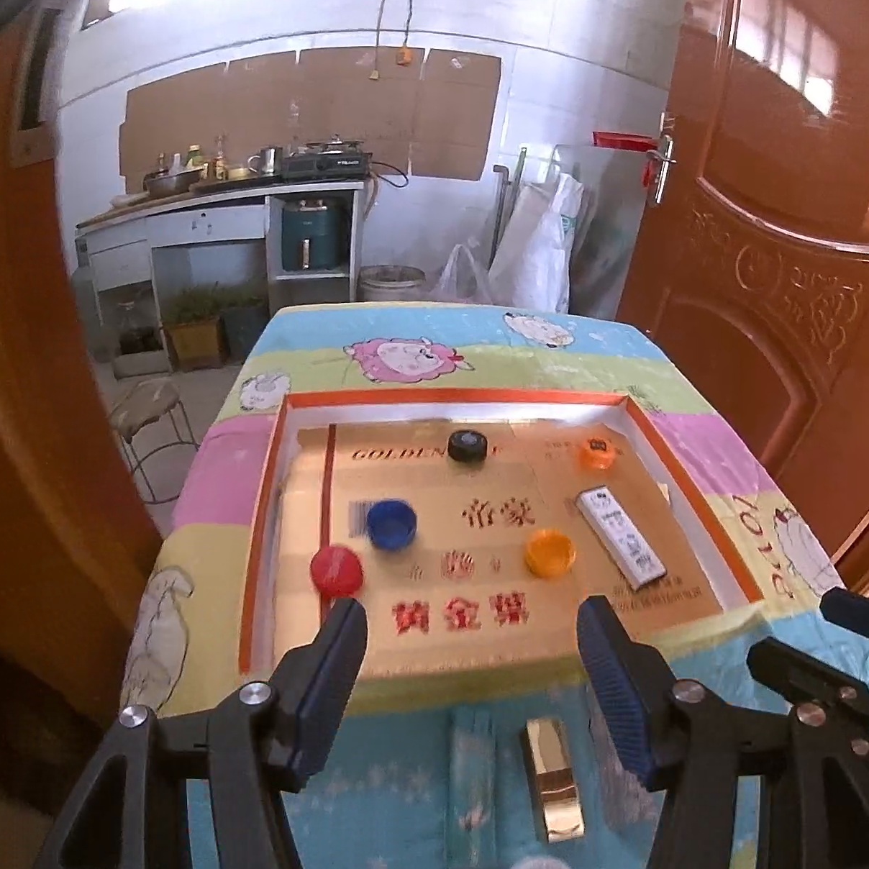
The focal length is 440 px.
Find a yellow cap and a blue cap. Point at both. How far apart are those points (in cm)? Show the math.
Yellow cap: pixel (549, 554), depth: about 26.4 cm
Blue cap: pixel (389, 519), depth: about 25.8 cm
Difference in the image plane: about 9.8 cm
Depth difference = 26.4 - 25.8 = 0.6 cm
Straight-line distance = sqrt(difference in the image plane^2 + depth difference^2) = sqrt(9.8^2 + 0.6^2) = 9.8 cm
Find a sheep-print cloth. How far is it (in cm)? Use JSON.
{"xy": [369, 824], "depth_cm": 15.1}
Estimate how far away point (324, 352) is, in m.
0.443
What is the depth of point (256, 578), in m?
0.213
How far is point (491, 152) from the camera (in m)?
1.588
